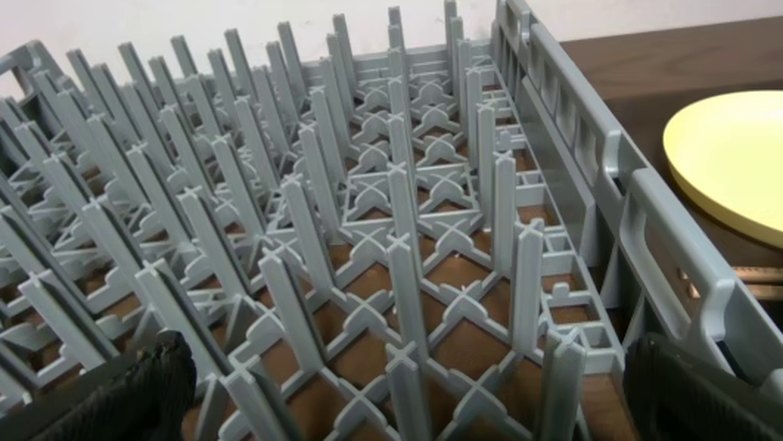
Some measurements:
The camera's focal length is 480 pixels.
the yellow plate at (782, 160) from gripper fingertips: 38 cm
